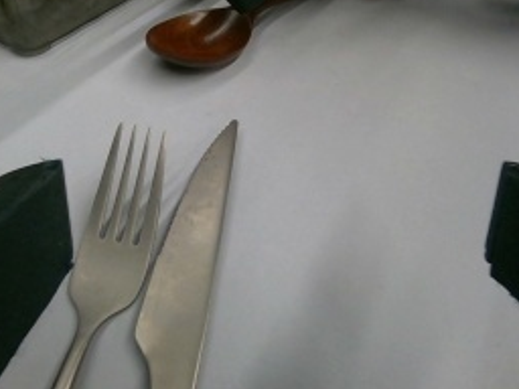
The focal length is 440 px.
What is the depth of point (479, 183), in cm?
19.5
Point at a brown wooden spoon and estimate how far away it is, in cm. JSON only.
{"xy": [199, 41], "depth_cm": 22.1}
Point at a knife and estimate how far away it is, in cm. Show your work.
Position in the image: (175, 308)
Edges: (160, 250), (216, 260)
Size in the image = √((216 - 160)² + (260 - 250)²) = 57 px
Actual size ≈ 1.9 cm
Depth = focal length · actual size / size in the image = 440 · 1.9 / 57 = 14.7 cm
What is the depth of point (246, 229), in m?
0.164
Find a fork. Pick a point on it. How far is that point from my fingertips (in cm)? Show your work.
Where the fingertips would meet: pixel (276, 177), depth ≈ 11.4 cm
Fork: pixel (112, 262), depth ≈ 14.7 cm
Forward = object depth - fingertip depth = 14.7 - 11.4 = 3.3 cm
Right of the fingertips ≈ -5.2 cm
Down from the fingertips ≈ 3.1 cm
Straight-line distance = √(forward² + right² + down²) = √(3.3² + (-5.2)² + 3.1²) = 6.9 cm
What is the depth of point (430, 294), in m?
0.155
